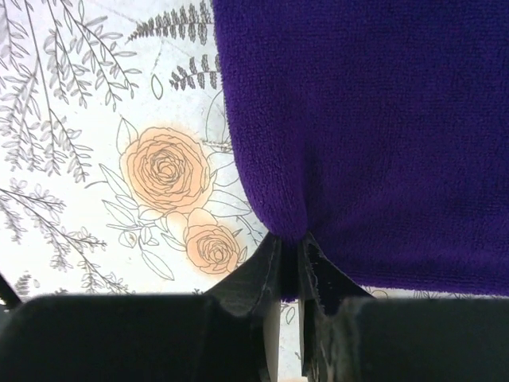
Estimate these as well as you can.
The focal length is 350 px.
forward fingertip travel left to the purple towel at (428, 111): 2.0 cm
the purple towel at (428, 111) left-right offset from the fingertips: Right by 5.0 cm
